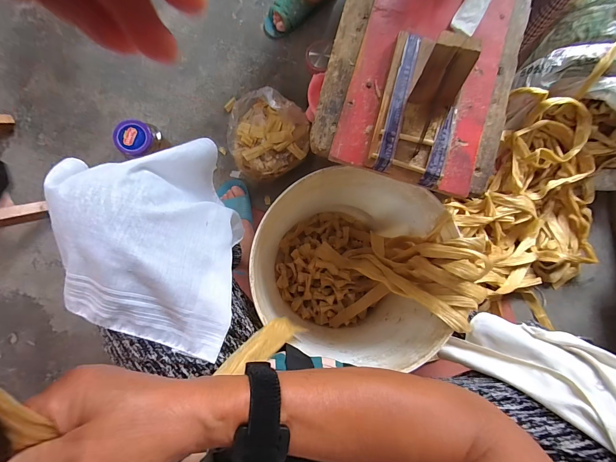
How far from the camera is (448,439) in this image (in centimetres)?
20.9

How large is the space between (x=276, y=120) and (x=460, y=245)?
0.506m

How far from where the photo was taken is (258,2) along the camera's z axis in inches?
33.07

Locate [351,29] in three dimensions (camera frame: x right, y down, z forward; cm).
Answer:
(5.4, -24.9, 38.0)

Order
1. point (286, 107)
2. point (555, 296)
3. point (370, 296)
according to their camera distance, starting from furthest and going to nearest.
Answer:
point (555, 296) > point (286, 107) > point (370, 296)

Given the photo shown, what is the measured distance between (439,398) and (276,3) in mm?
944

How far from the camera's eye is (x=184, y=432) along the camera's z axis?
0.589 ft

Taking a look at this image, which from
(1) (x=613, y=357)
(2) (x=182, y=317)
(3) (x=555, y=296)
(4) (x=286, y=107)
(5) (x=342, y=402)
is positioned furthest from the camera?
(3) (x=555, y=296)

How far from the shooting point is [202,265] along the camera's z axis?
0.366m

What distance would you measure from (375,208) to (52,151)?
806mm

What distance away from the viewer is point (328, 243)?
688 millimetres

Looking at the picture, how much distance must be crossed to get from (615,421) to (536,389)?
2.74 inches

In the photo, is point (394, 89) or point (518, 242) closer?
point (394, 89)

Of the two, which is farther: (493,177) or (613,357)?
(493,177)

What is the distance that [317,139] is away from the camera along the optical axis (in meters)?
0.365

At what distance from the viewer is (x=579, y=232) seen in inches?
30.51

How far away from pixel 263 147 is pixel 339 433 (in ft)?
2.041

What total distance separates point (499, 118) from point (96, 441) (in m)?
0.479

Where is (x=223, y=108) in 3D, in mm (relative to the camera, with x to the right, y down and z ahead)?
(-223, -325, 810)

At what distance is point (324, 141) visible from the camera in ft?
1.198

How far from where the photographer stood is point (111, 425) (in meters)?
0.166

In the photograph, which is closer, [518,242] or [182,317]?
[182,317]

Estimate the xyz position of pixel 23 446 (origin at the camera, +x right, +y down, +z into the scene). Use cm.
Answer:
(-15.5, 11.7, 16.7)
